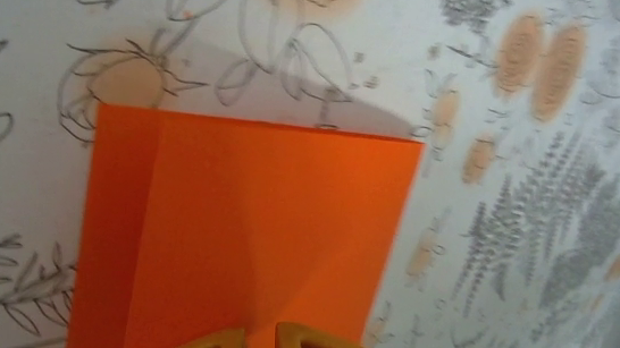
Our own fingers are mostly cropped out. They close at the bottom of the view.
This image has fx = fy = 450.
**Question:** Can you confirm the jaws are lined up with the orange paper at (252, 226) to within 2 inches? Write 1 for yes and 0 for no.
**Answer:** 1

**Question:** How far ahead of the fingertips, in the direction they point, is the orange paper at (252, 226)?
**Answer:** 0.5 inches

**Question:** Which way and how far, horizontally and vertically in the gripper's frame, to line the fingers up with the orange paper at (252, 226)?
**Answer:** left by 0.1 inches, then up by 0.9 inches

